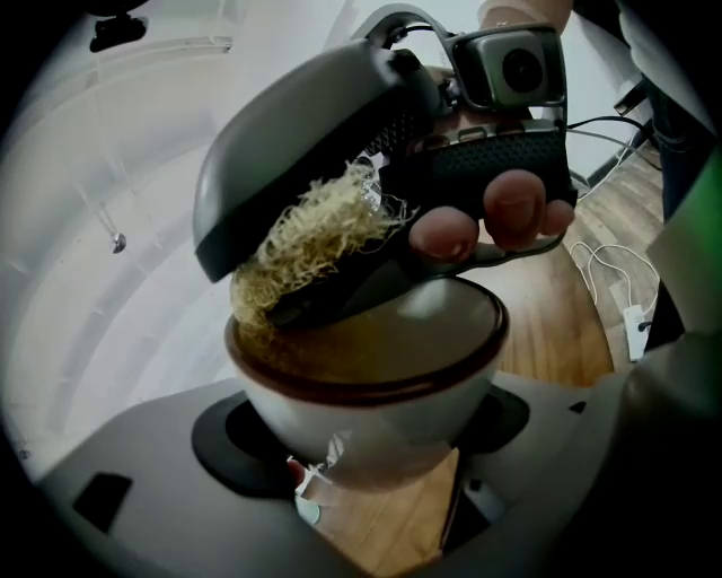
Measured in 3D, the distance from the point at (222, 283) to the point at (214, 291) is 0.25m.
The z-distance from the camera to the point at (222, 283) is 3.19m.
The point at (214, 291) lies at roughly 3.04m from the camera.
